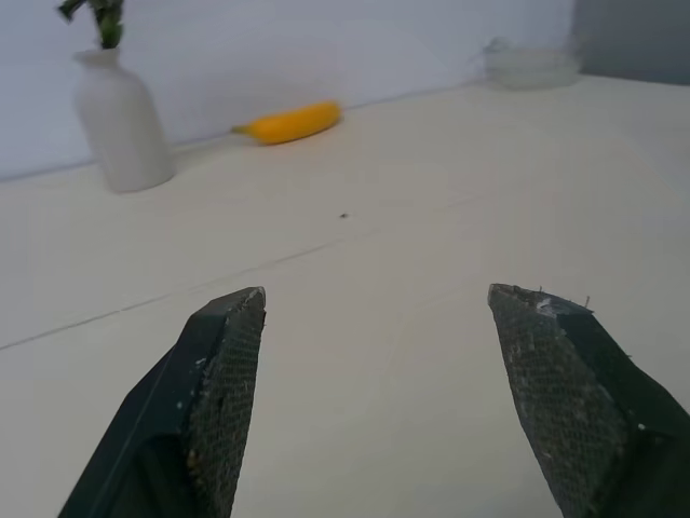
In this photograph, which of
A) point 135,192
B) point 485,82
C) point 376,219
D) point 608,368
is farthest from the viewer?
point 485,82

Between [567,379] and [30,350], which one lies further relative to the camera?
[30,350]

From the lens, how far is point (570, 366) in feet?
0.223

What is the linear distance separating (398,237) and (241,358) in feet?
0.801

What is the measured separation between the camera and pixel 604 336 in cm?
7.0

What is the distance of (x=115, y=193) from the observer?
48.1 centimetres

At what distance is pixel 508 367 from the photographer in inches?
3.73

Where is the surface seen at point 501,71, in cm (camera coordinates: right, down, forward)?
(26.1, -31.3, 70.9)

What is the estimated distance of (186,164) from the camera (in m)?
0.542

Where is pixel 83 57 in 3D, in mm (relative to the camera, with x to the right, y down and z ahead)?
(-263, -203, 426)

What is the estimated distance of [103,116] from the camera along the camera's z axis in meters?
0.439

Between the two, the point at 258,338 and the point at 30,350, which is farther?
the point at 30,350

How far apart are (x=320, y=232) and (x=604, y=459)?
0.287 m

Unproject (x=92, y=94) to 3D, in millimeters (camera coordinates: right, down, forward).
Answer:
(-257, -168, 431)

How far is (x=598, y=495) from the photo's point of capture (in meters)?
0.062

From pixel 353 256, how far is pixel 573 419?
0.238 m

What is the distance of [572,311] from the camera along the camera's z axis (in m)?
0.076

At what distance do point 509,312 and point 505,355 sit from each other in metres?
0.011

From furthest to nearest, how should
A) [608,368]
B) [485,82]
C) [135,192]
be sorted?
[485,82], [135,192], [608,368]

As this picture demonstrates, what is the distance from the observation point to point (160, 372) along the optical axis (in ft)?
0.220

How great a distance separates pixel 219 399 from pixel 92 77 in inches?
18.92

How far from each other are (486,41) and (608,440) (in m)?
0.844

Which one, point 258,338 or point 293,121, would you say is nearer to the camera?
point 258,338
